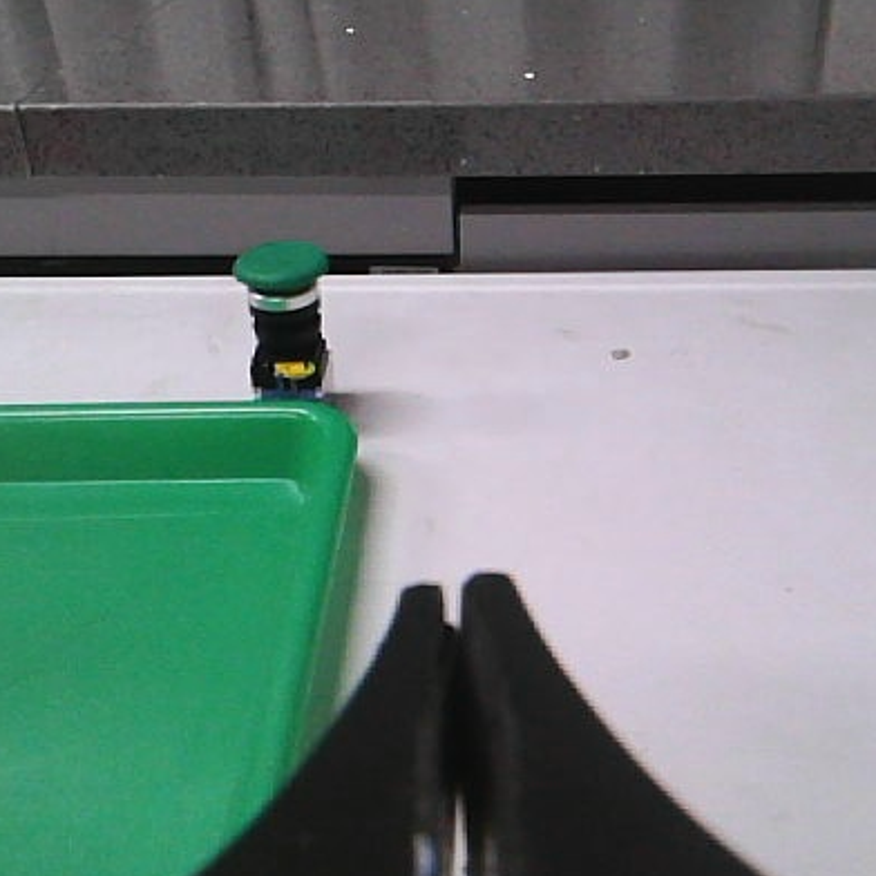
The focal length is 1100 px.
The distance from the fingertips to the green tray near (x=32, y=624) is 11.8 in.
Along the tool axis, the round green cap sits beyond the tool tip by 12.8 in.
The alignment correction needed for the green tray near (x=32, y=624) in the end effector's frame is 5.7 in to the left and 5.6 in down.
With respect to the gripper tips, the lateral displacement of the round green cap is 2.8 in to the left.
